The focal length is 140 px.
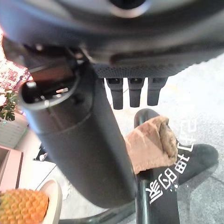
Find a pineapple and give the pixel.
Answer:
(15,205)

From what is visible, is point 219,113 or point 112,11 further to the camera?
point 219,113

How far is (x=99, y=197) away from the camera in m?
0.086

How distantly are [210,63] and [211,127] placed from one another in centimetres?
35.2

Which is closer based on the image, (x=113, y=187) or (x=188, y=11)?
(x=188, y=11)

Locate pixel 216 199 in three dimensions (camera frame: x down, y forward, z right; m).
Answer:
(0.268, 0.392, 0.319)

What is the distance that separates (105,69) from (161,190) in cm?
23.0

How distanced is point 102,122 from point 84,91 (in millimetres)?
18

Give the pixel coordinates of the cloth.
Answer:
[149, 147]

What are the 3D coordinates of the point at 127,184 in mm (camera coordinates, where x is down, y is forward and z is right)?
(47, 90, 10)

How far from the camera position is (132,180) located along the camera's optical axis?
0.098 metres

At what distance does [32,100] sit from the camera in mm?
67

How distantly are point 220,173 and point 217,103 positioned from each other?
274mm

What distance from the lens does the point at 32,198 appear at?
0.386m

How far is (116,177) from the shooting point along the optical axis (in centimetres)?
8.2

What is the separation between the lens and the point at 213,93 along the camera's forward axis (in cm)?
57.2

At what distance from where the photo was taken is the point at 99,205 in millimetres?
92

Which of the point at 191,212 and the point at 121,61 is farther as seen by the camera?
the point at 191,212

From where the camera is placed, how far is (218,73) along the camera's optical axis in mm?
600
